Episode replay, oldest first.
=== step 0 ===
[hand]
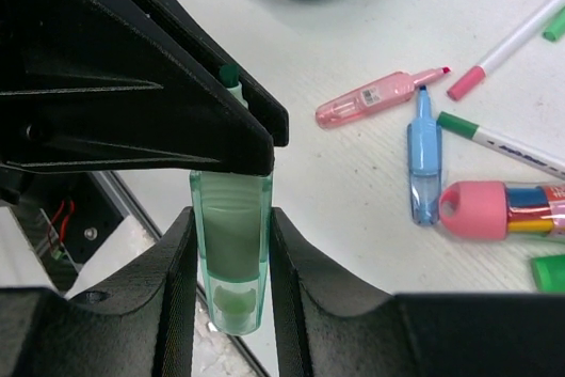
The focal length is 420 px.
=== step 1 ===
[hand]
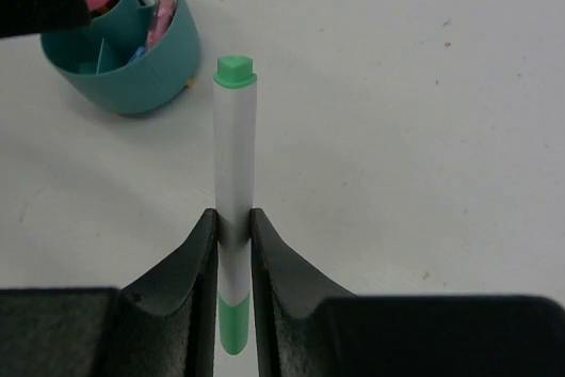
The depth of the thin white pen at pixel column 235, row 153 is 13 cm.
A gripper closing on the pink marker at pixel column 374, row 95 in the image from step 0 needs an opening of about 3 cm.
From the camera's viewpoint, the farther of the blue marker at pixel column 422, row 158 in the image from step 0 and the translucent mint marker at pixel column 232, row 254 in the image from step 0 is the blue marker.
